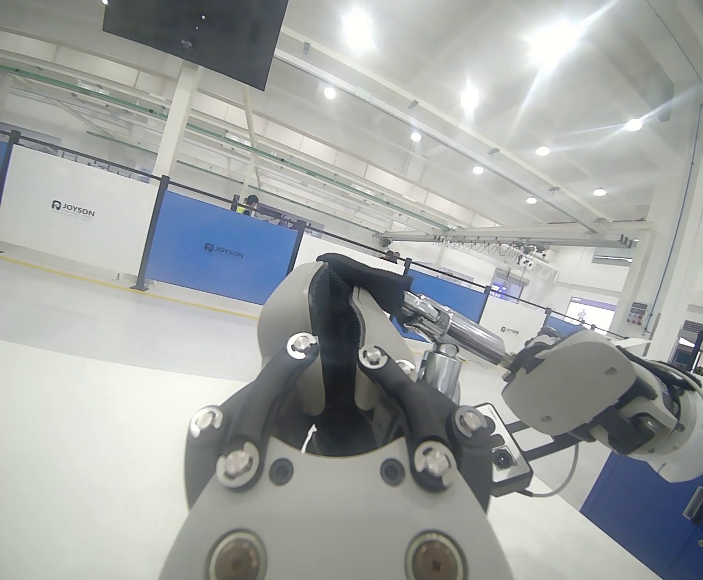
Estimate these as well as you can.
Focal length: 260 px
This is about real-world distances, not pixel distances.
Measured point to point, the spot at pixel (151, 205) and the spot at pixel (138, 283) are 0.84 m apart.
Measured from the camera, the closer of the spot at pixel (138, 283) and the spot at pixel (223, 177) is the spot at pixel (138, 283).
In camera coordinates, the spot at pixel (268, 148) has a depth of 5.33 m.
The picture puts the spot at pixel (151, 205) at a depth of 2.61 m.
